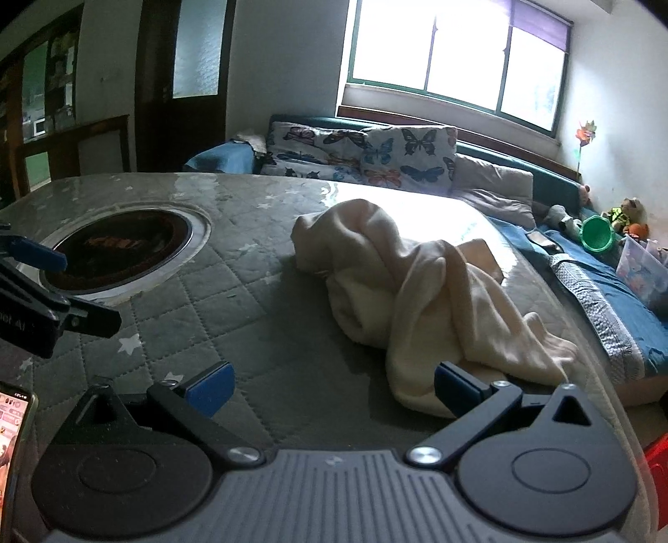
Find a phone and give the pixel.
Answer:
(13, 422)

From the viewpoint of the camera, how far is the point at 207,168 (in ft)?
4.19

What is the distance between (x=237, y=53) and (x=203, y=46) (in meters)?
0.77

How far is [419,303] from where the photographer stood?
20.0cm

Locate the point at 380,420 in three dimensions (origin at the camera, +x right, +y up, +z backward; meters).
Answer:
(0.029, -0.088, -0.194)

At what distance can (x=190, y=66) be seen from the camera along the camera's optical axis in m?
2.00

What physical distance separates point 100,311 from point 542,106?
3.43 m

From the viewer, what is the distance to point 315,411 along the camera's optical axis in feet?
0.64

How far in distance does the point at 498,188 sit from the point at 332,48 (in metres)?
1.42

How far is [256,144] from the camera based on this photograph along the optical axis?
1.66 m

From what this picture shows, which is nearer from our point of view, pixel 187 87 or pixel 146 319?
pixel 146 319

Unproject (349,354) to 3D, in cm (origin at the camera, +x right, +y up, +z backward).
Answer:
(1.0, -5.2, -24.2)

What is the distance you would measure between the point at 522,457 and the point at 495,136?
295.7cm

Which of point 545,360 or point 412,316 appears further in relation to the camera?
point 545,360

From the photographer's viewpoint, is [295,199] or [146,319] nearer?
[146,319]

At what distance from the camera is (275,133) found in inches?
69.08

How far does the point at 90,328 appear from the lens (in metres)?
0.13

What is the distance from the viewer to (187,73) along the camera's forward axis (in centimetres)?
202.7
